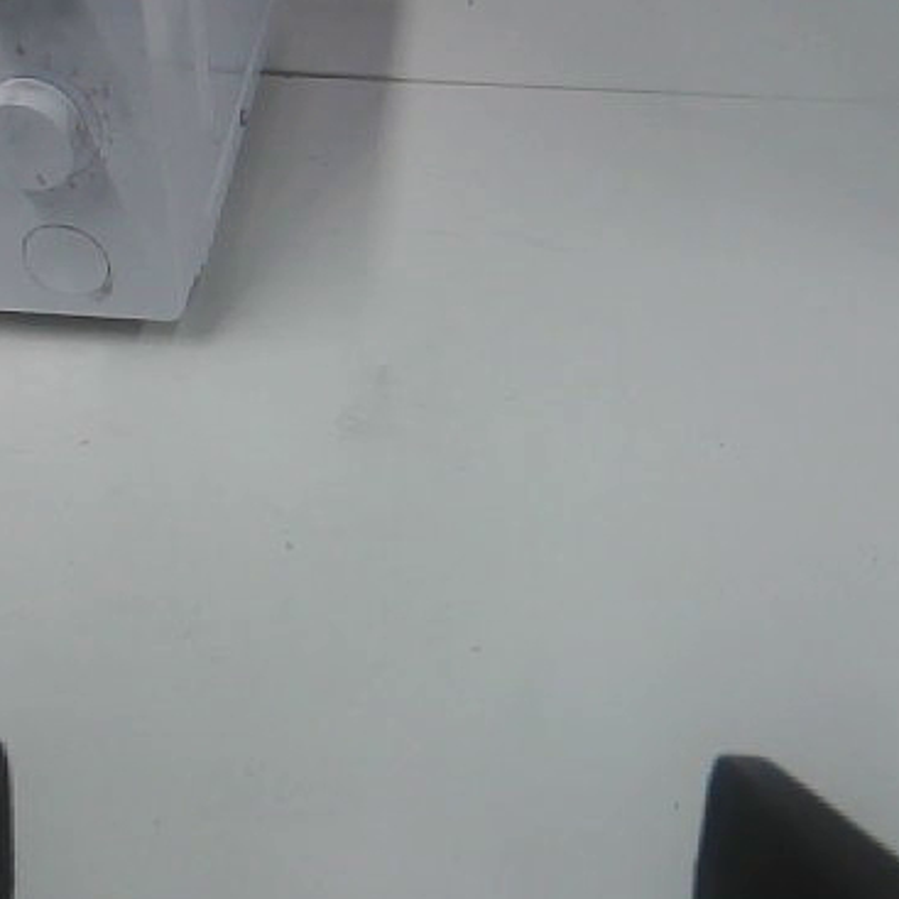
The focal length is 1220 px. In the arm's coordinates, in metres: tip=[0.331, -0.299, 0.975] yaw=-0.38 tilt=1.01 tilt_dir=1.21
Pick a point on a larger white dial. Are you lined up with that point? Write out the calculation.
Larger white dial: at (33, 131)
Where the gripper would land if lowered straight down: below the picture
Gap right in the picture: about -0.118 m
Gap up in the picture: about 0.334 m
Picture right, in the arm's axes = (cos(yaw), sin(yaw)) = (cos(-0.38), sin(-0.38)) = (0.929, -0.371)
Picture up, in the arm's axes = (-sin(yaw), cos(yaw)) = (0.371, 0.929)
Move = gap right * picture right + gap up * picture up = -0.118 * (0.929, -0.371) + 0.334 * (0.371, 0.929) = (0.014, 0.354) m
New position = tip + move = (0.331, -0.299) + (0.014, 0.354) = (0.345, 0.055) m
Length of the move = sqrt(0.014^2 + 0.354^2) = 0.354 m
Lined up (within 0.02 m)? 0.354 >= 0.02, so no
